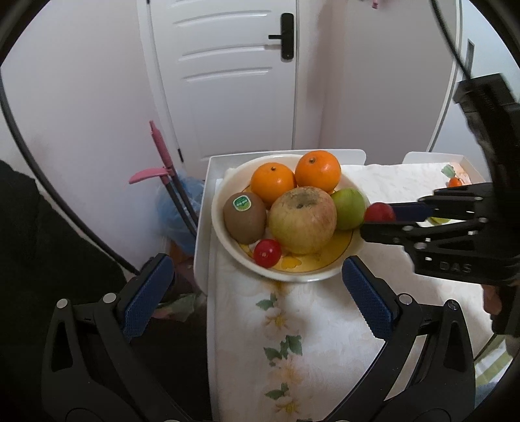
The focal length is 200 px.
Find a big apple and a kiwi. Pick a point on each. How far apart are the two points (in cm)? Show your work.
Big apple: at (302, 221), depth ≈ 17.9 cm
Kiwi: at (244, 217), depth ≈ 21.5 cm
Gap across the image ≈ 5.6 cm
Depth gap = 21.5 − 17.9 = 3.6 cm
Distance = √(gap across the image² + depth gap²) = √(5.6² + 3.6²) = 6.7 cm
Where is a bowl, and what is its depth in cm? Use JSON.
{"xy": [221, 224], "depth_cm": 22.0}
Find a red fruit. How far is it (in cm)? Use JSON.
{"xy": [379, 212], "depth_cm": 15.5}
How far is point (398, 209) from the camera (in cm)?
15.6
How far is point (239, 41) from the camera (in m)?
0.780
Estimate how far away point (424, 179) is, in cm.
31.0
